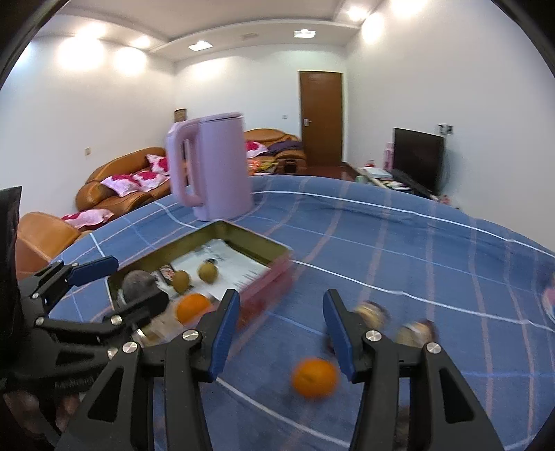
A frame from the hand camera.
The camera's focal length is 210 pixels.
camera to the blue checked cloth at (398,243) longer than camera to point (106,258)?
yes

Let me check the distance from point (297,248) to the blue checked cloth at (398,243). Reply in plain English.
About 17 cm, straight-line.

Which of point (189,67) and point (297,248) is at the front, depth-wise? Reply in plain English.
Should be point (297,248).

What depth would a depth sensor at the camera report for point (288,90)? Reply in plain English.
Somewhere near 343 cm.

